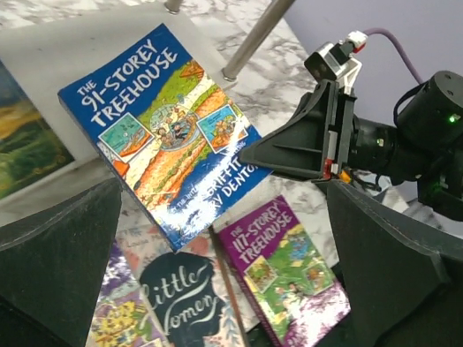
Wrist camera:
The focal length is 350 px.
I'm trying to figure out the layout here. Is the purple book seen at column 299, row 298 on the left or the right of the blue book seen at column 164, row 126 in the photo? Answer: Right
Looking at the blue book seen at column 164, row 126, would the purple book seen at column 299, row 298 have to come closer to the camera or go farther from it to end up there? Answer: Closer
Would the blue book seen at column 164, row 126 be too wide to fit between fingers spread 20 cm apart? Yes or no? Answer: No
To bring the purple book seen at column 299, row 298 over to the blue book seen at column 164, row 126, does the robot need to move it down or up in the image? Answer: Up
